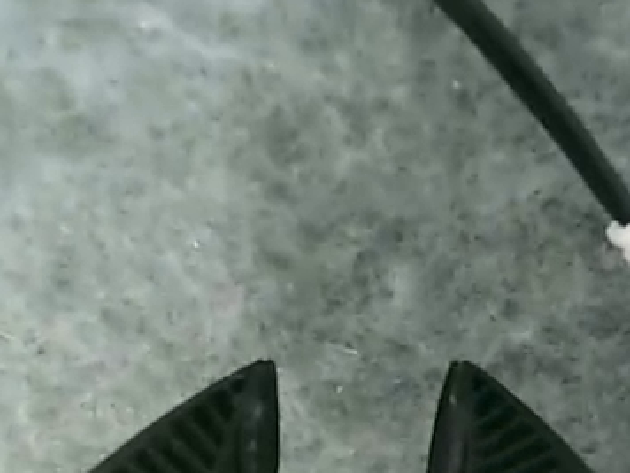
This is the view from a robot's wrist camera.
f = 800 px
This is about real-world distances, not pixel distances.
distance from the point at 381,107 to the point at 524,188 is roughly 2.5 centimeters
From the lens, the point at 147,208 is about 12.3 centimeters away.
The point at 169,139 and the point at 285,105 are 1.8 centimeters apart.
